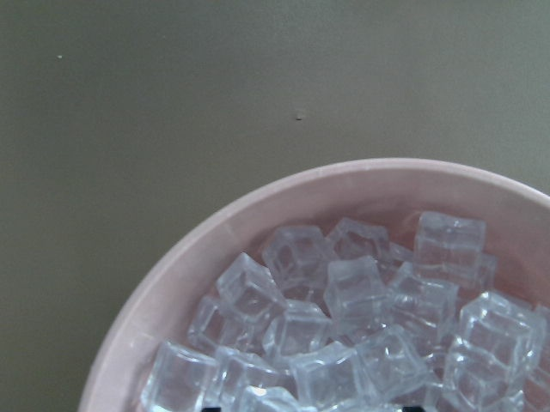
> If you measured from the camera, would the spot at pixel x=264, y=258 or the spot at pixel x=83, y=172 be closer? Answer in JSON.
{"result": "spot at pixel x=264, y=258"}
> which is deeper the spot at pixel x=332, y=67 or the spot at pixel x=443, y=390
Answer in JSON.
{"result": "spot at pixel x=332, y=67"}
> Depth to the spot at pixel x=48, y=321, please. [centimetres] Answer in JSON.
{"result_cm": 21.9}
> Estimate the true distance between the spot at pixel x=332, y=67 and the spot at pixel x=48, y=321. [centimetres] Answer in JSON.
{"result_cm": 21.3}
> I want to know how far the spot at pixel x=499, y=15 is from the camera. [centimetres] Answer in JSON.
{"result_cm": 22.9}
